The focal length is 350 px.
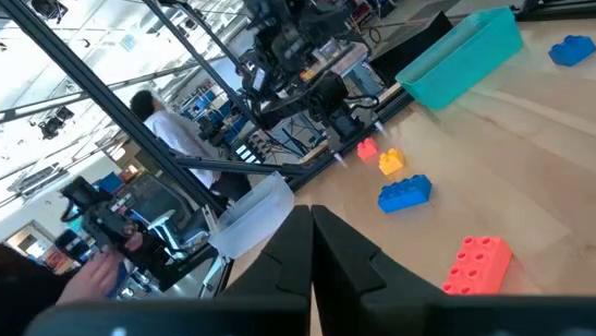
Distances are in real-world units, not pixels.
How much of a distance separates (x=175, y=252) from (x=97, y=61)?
12.960 feet

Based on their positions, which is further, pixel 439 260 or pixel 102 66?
pixel 102 66

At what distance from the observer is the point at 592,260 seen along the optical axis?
0.839ft

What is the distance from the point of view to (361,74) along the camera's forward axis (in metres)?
2.054

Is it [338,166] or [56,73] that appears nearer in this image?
[338,166]

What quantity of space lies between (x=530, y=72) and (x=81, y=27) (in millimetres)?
4239

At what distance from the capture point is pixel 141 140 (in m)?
0.775

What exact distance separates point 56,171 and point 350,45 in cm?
396.5

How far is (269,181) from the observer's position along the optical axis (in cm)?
79.7

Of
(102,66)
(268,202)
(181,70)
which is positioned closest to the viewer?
(268,202)

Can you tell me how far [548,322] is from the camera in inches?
1.42

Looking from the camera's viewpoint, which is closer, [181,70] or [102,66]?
[102,66]

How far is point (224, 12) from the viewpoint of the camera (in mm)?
4234

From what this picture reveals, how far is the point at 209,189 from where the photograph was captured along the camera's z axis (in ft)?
2.819

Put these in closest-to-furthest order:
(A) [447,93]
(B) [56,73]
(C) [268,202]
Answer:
(A) [447,93] → (C) [268,202] → (B) [56,73]

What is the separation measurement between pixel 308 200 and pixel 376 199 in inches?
8.21

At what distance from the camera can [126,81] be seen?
4.098 meters

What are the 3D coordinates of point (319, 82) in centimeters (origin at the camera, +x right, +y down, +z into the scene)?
(4.4, -17.9, 73.5)

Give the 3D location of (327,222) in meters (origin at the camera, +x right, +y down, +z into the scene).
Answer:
(0.007, 0.014, 0.090)

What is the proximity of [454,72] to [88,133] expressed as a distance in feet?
15.310

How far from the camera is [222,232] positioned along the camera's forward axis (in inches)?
28.59

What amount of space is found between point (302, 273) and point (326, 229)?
0.075 feet

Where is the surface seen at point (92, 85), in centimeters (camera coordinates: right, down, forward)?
(-44.2, -17.6, 72.4)
